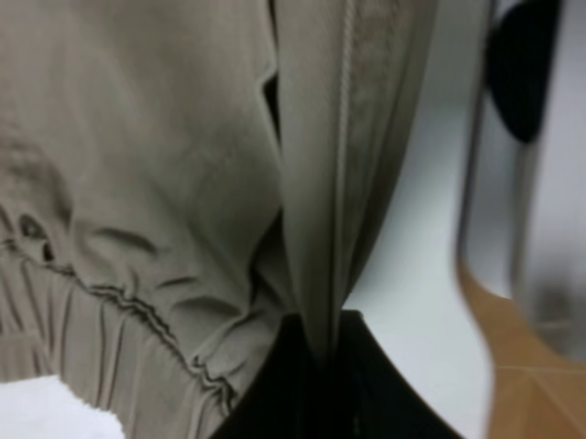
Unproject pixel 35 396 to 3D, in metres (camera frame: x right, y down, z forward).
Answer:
(-0.110, 0.077, 0.241)

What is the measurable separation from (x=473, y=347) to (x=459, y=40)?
124mm

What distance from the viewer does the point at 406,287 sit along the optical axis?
229mm

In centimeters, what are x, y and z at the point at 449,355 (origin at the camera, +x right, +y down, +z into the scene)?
(6.6, 5.8, 23.5)

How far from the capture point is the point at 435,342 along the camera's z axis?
234 mm

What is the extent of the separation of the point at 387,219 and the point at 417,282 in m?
0.029

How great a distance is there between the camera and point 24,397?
0.242 meters

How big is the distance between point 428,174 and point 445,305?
0.055 meters

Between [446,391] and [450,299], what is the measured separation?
4.1cm

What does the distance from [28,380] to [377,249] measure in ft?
0.519

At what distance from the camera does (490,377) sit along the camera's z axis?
9.34 inches

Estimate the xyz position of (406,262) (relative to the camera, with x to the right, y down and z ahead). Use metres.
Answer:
(0.046, 0.019, 0.227)

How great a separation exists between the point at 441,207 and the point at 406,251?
2.3cm

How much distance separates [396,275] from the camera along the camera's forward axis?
0.228 meters

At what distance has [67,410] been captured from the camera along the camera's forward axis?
0.242 metres

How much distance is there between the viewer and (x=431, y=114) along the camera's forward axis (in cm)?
21.6

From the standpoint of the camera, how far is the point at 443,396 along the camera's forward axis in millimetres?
238

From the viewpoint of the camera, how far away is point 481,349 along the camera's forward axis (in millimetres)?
235
